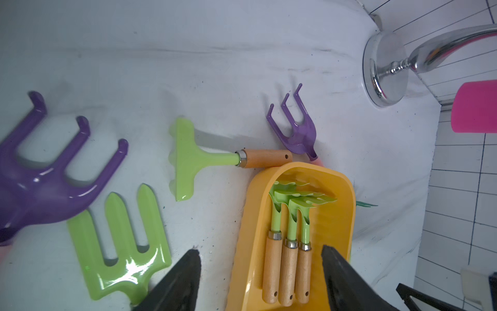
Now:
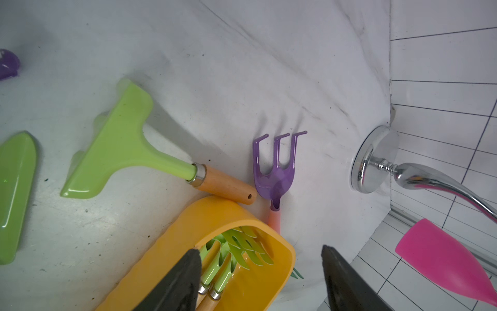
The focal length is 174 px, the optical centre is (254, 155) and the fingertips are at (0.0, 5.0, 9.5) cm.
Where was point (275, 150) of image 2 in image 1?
[287, 114]
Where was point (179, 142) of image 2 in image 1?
[219, 146]
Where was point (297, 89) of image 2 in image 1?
[277, 59]
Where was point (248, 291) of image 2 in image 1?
[328, 233]
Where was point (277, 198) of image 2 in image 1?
[310, 150]
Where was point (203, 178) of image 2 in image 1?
[246, 157]
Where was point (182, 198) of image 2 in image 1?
[241, 184]
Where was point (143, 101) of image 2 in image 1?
[188, 126]
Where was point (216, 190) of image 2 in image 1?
[259, 162]
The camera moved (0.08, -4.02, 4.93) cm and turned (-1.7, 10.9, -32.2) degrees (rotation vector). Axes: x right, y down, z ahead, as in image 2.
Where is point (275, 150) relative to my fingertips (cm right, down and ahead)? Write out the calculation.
Same point in image 1: (287, 114)
Lens distortion: small, but non-square pixels can throw off triangulation
Depth by eye ≈ 23.4 cm
Right of the camera = (x - centre x) × depth / focal length = (275 - 254) × 23.4 / 174 = 2.8 cm
Down from the camera = (y - centre y) × depth / focal length = (150 - 155) × 23.4 / 174 = -0.7 cm
Offset = (right, down, depth) - fingertips = (2.8, -0.7, 23.4) - (0.0, 5.0, 9.5) = (2.8, -5.7, 13.9) cm
Would closing now pinch that exact spot? no
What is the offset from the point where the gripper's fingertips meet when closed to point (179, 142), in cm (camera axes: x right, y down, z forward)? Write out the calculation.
Same point in image 1: (219, 146)
Lens distortion: small
Corrected for the turn = (219, 146) rotated by (1.7, -10.9, 32.2) degrees = (197, 113)
Disparity in y = 113 - 142 = -29 px
Pixels from centre = 113 - 155 = -42 px
Depth = (focal length × move down - pixels from centre × move ahead) / disparity = (174 × (-4.02) - (-42) × 4.93) / (-29) = (-699.48 - (-207.06)) / (-29) = -492.42 / (-29) = 17.0 cm
Right of the camera = (x - centre x) × depth / focal length = (179 - 254) × 17.0 / 174 = -7.3 cm
Down from the camera = (y - centre y) × depth / focal length = (142 - 155) × 17.0 / 174 = -1.3 cm
Offset = (right, down, depth) - fingertips = (-7.3, -1.3, 17.0) - (0.0, 5.0, 9.5) = (-7.3, -6.3, 7.5) cm
Would closing now pinch that exact spot? no
